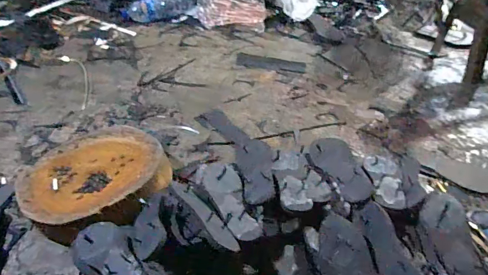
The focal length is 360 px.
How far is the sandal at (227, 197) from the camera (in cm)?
82.4
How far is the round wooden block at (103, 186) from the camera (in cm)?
93.8
